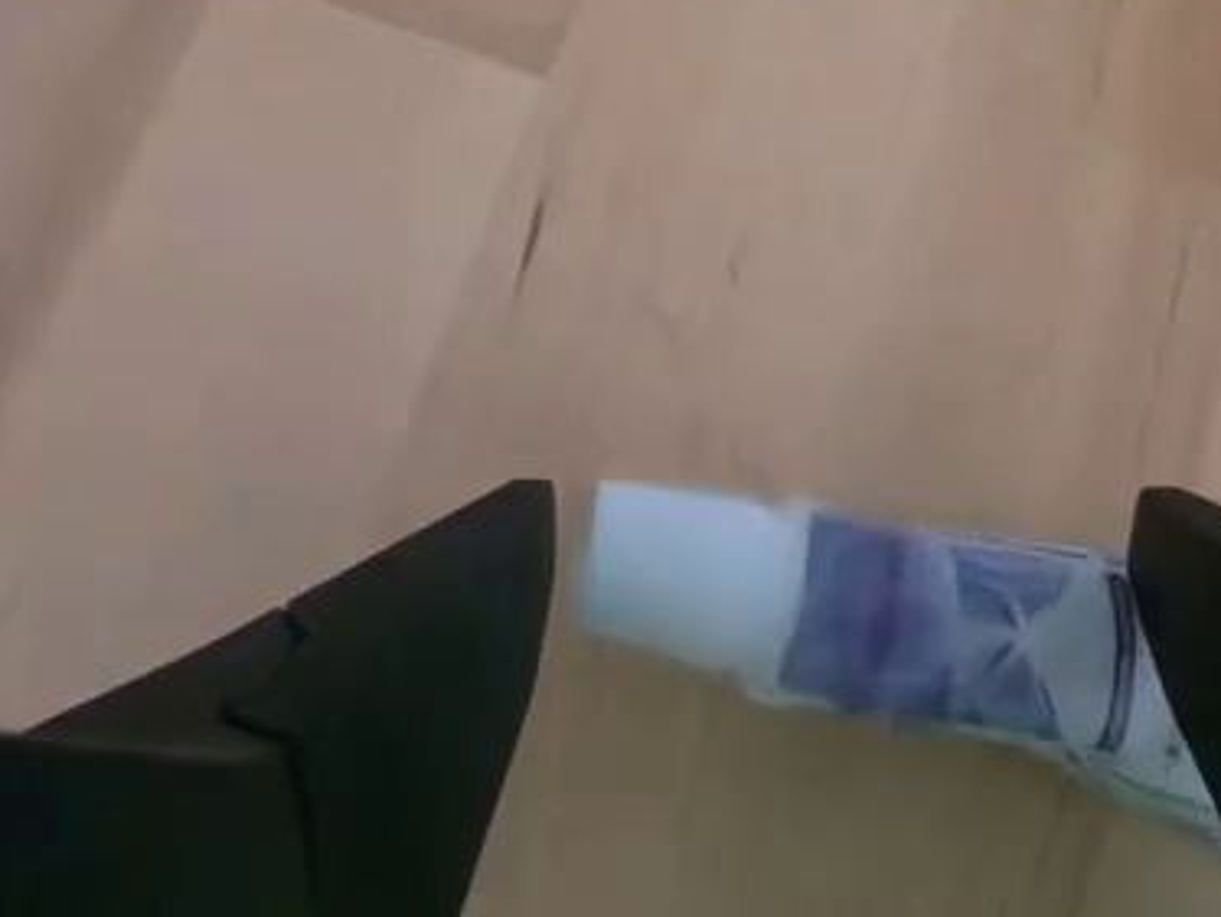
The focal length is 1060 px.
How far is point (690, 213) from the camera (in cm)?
12.7
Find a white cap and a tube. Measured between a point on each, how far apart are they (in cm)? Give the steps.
White cap: pixel (697, 553), depth ~ 10.1 cm
Tube: pixel (964, 634), depth ~ 10.1 cm
Gap across the image ~ 2.7 cm
Depth gap = 10.1 - 10.1 = 0.0 cm
Straight-line distance = sqrt(gap across the image**2 + depth gap**2) = sqrt(2.7**2 + 0.0**2) = 2.7 cm
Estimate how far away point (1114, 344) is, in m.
0.133
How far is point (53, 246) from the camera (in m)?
0.116
